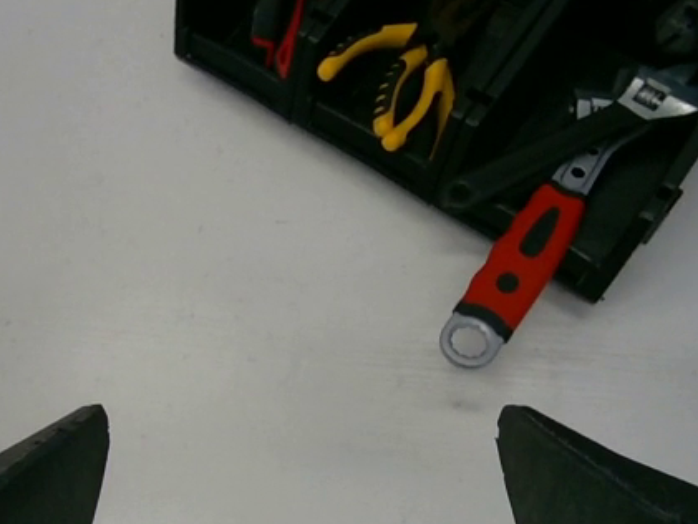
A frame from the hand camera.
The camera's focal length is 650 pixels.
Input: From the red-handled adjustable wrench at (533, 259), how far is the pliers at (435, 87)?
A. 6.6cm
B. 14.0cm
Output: B
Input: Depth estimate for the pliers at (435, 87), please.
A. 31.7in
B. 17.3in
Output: B
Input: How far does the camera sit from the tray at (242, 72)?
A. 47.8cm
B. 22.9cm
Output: A
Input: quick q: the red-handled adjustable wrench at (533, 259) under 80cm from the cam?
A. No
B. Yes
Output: B
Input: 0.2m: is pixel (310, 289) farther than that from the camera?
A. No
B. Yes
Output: B
